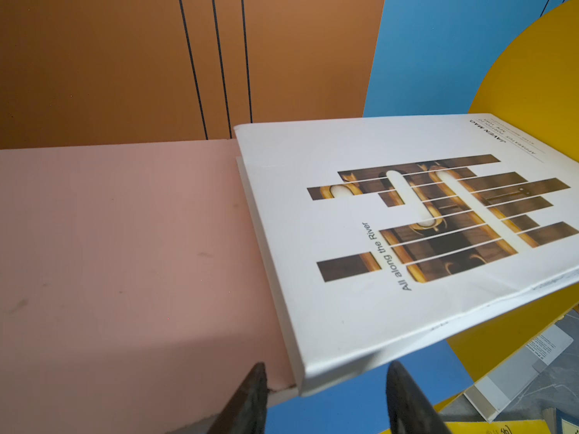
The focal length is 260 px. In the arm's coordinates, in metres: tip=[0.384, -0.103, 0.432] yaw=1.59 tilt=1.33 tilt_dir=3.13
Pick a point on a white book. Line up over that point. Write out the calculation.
White book: pixel (423, 221)
Where the gripper would land: (325, 378)
Gap right in the picture ≈ 0.053 m
Gap up in the picture ≈ 0.072 m
Picture right, in the arm's axes = (cos(yaw), sin(yaw)) = (cos(1.59), sin(1.59)) = (-0.019, 1.000)
Picture up, in the arm's axes = (-sin(yaw), cos(yaw)) = (-1.000, -0.019)
Move = gap right × picture right + gap up × picture up = 0.053 × (-0.019, 1.000) + 0.072 × (-1.000, -0.019) = (-0.073, 0.052) m
New position = tip + move = (0.384, -0.103) + (-0.073, 0.052) = (0.311, -0.051) m
Length of the move = √((-0.073)² + 0.052²) = 0.090 m
Lined up before moving (within 0.02 m)? 0.090 ≥ 0.02, so no
